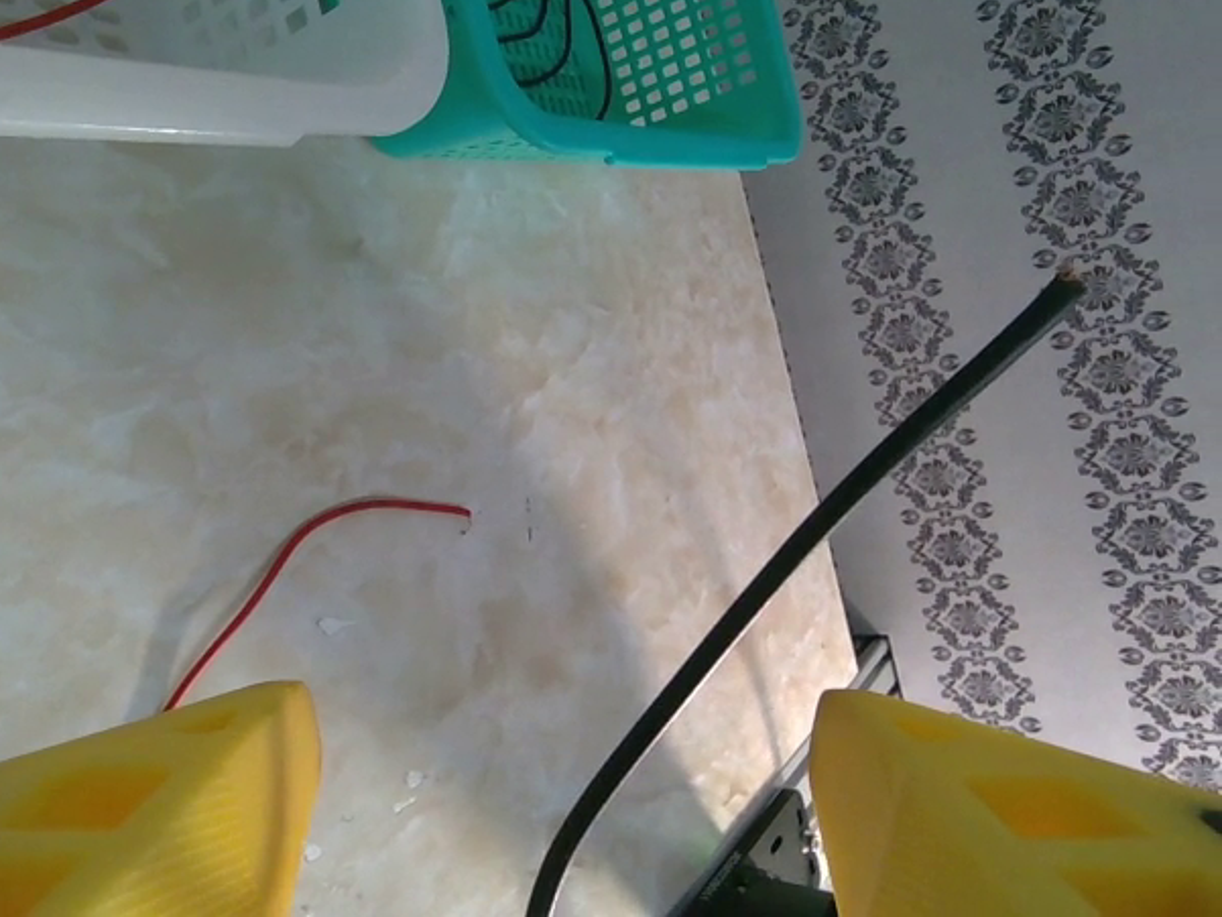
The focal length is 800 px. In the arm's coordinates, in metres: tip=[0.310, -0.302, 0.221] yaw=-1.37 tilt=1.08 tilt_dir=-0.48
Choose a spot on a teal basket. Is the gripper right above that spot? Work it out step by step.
Teal basket: pixel (696, 92)
Where the gripper would land: (4, 691)
Gap right in the image: about 0.263 m
Gap up in the image: about 0.329 m
Image right, in the arm's axes = (cos(yaw), sin(yaw)) = (cos(-1.37), sin(-1.37)) = (0.199, -0.980)
Image up, in the arm's axes = (-sin(yaw), cos(yaw)) = (0.980, 0.199)
Move = gap right * image right + gap up * image up = 0.263 * (0.199, -0.980) + 0.329 * (0.980, 0.199) = (0.375, -0.192) m
Goal = tip + move = (0.310, -0.302) + (0.375, -0.192) = (0.685, -0.494) m
Distance to move = sqrt(0.375^2 + (-0.192)^2) = 0.421 m
Lined up (within 0.02 m)? 0.421 >= 0.02, so no
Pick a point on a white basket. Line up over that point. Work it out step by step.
White basket: pixel (238, 41)
Where the gripper would land: (4, 691)
Gap right in the image: about 0.015 m
Gap up in the image: about 0.205 m
Image right, in the arm's axes = (cos(yaw), sin(yaw)) = (cos(-1.37), sin(-1.37)) = (0.199, -0.980)
Image up, in the arm's axes = (-sin(yaw), cos(yaw)) = (0.980, 0.199)
Move = gap right * image right + gap up * image up = 0.015 * (0.199, -0.980) + 0.205 * (0.980, 0.199) = (0.204, 0.026) m
Goal = tip + move = (0.310, -0.302) + (0.204, 0.026) = (0.514, -0.276) m
Distance to move = sqrt(0.204^2 + 0.026^2) = 0.206 m
Already lined up (within 0.02 m)? 0.206 >= 0.02, so no
